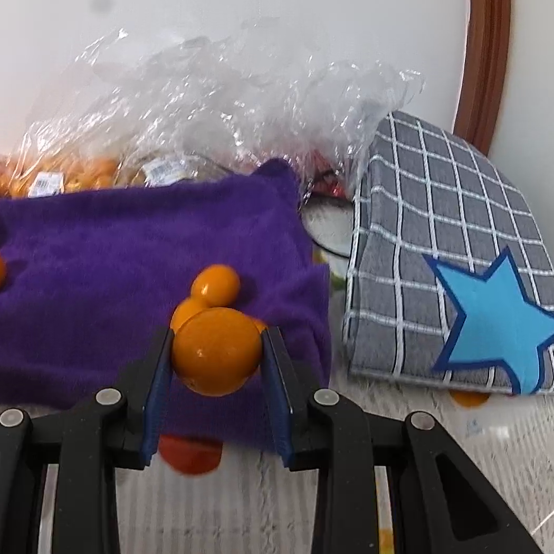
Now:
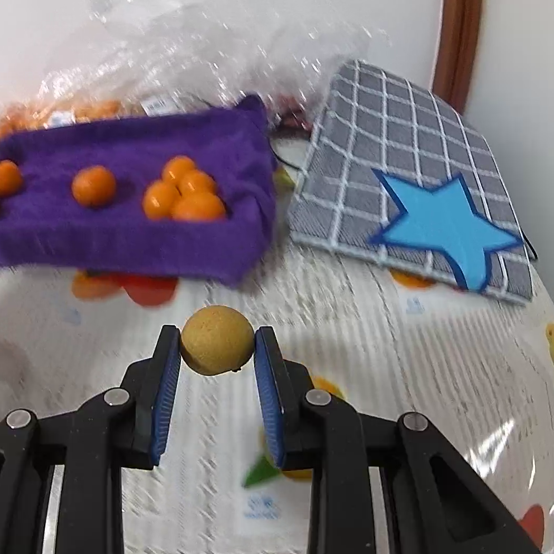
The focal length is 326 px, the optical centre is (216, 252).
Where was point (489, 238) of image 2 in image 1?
[540, 330]
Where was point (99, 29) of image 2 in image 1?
[88, 70]
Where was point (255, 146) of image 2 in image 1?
[293, 238]
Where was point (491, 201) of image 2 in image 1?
[538, 279]
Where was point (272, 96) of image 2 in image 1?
[301, 159]
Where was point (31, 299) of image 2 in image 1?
hidden
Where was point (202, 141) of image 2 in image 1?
[222, 220]
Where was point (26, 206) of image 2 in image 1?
[14, 309]
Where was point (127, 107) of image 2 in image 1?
[125, 169]
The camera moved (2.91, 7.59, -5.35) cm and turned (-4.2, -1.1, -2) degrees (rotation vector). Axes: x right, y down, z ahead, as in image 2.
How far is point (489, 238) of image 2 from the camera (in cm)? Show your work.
Same point in image 1: (540, 330)
Lens distortion: too large to triangulate
Depth by eye ≈ 21.7 cm
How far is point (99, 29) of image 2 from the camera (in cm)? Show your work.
Same point in image 1: (88, 70)
Lens distortion: too large to triangulate
Depth by eye ≈ 39.9 cm
